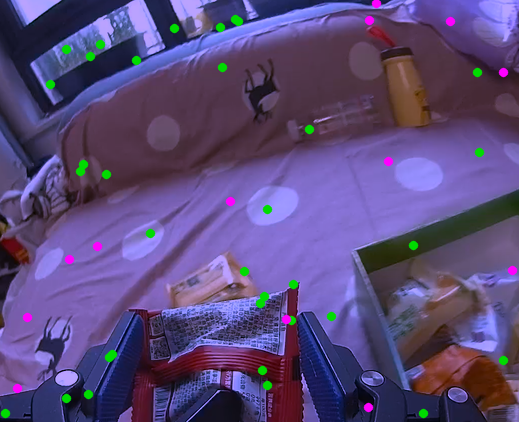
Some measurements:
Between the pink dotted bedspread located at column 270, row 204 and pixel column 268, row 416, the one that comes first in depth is pixel column 268, row 416.
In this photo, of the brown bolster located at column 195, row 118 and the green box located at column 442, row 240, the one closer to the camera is the green box.
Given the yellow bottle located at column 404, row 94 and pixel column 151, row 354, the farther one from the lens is the yellow bottle located at column 404, row 94.
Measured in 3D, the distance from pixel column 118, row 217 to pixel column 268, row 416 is 46.5 centimeters.
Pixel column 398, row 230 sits 31.6 centimeters from the camera.
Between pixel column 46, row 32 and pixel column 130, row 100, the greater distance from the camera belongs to pixel column 46, row 32.
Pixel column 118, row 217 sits 48.7 centimeters from the camera.
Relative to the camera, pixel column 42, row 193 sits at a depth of 57.3 centimeters.
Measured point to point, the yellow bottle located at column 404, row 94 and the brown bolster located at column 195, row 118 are 37.1 centimeters apart.
